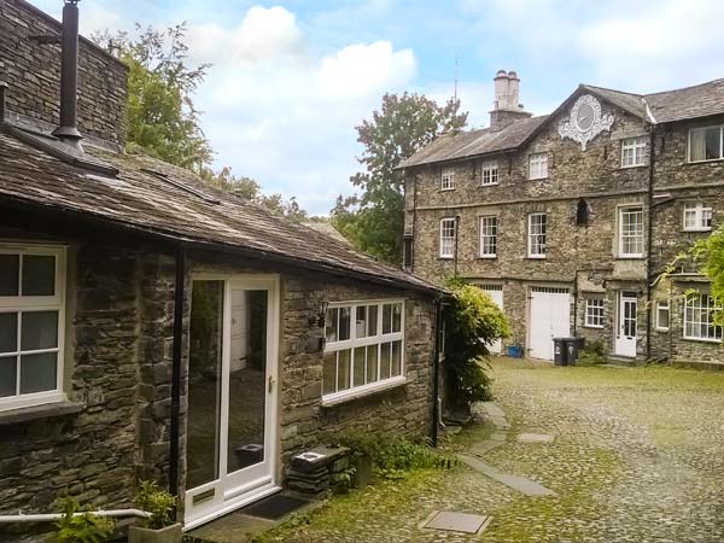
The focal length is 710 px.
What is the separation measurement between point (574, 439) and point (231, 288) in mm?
7662

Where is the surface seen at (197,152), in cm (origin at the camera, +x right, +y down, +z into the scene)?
(-832, -600, 3575)

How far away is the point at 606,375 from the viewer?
21.9 metres

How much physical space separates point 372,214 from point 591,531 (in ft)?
112

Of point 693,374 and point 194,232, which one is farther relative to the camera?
point 693,374

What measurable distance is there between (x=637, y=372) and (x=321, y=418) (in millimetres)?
16192

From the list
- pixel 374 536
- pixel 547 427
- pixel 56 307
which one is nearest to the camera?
pixel 56 307

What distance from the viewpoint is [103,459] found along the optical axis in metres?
6.21

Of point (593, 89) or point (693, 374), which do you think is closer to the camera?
point (693, 374)

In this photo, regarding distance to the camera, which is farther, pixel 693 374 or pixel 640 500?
pixel 693 374

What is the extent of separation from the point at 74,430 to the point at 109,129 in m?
9.66

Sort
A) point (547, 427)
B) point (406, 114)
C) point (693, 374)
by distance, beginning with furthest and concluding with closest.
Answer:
point (406, 114) → point (693, 374) → point (547, 427)

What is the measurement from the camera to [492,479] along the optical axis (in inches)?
383

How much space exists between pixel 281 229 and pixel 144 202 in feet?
10.8

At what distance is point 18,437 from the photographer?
5.48 meters

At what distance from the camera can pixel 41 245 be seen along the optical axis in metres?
5.68

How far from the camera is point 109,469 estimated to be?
20.5 feet

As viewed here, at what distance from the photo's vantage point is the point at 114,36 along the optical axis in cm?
3644

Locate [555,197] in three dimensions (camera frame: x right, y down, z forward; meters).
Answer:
(7.43, -2.85, 27.17)

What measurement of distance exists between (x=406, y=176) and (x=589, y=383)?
16717mm

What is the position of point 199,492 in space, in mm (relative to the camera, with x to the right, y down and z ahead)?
(-1630, 2224, 7109)

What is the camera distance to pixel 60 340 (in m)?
5.93

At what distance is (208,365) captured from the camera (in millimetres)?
7254
